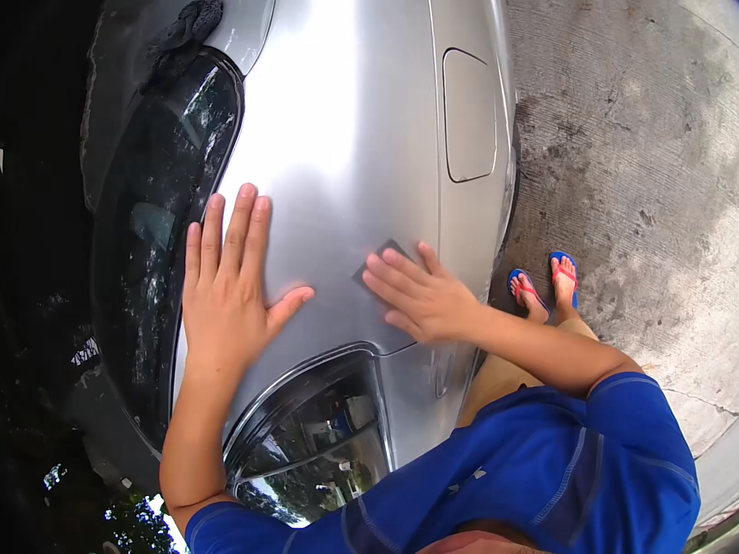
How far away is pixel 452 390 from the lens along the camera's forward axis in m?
0.817

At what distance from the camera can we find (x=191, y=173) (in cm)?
25.1

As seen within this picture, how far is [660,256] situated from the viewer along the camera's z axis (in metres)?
0.673

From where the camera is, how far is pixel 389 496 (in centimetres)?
21.8

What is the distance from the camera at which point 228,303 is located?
24.9 centimetres

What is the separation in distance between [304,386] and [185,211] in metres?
0.274

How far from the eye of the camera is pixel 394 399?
51.0 centimetres

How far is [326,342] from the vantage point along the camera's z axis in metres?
0.367

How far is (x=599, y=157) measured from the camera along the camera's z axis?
717 millimetres

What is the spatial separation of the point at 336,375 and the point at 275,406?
0.106 meters

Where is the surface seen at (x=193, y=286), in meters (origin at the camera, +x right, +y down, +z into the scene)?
(-0.175, 0.009, 0.243)

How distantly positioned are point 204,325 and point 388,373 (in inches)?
12.45

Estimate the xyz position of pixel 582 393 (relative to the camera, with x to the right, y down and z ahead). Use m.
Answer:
(0.281, 0.159, 0.279)

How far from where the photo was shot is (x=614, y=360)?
0.247m

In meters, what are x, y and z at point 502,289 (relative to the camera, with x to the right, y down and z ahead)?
(0.620, 0.058, 1.228)
